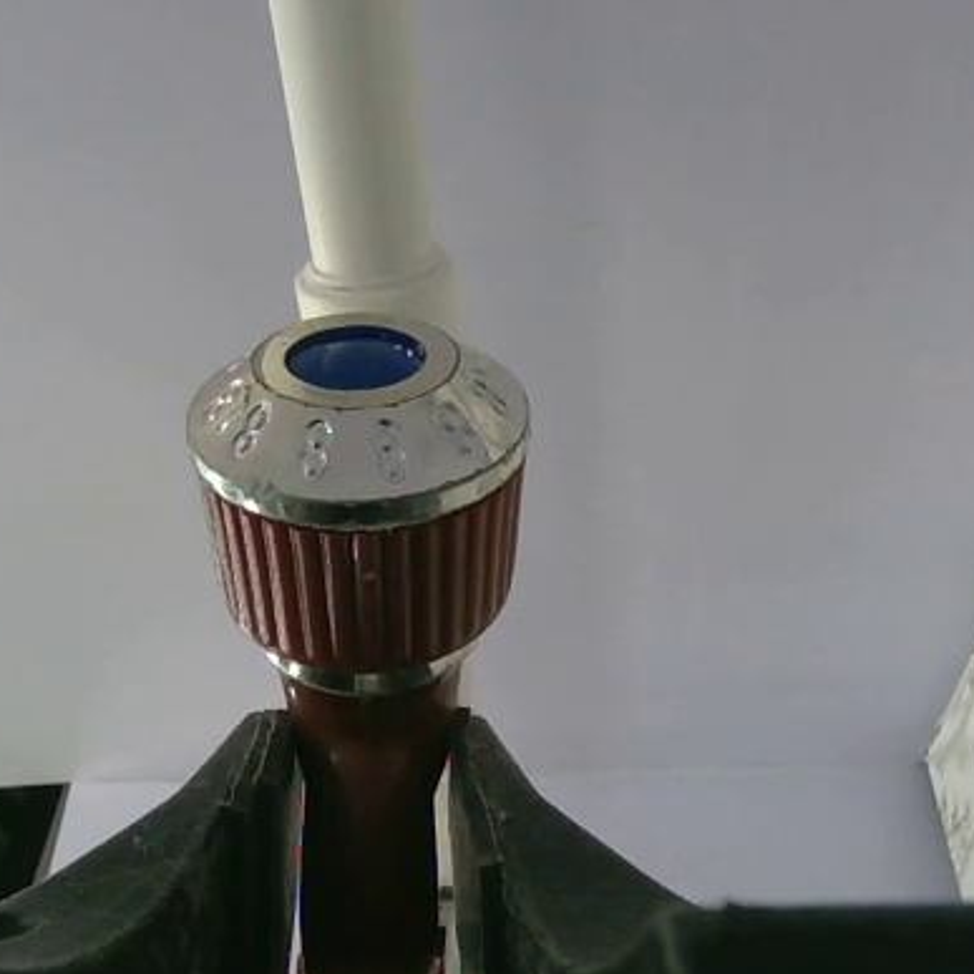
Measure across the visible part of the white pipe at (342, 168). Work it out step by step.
Real size ≈ 2.5 cm
Opposite edges: (297, 173), (425, 161)
Size in the image = √((425 − 297)² + (173 − 161)²) = 129 px
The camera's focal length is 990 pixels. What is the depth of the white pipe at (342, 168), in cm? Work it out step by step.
Distance from the camera = focal length × real size / size in the image = 990 × 2.5 / 129 = 19.2 cm
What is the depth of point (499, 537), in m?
0.113
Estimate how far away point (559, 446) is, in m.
0.689
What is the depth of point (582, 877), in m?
0.085
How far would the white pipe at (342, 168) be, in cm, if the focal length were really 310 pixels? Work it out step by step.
Distance from the camera = focal length × real size / size in the image = 310 × 2.5 / 129 = 6.0 cm
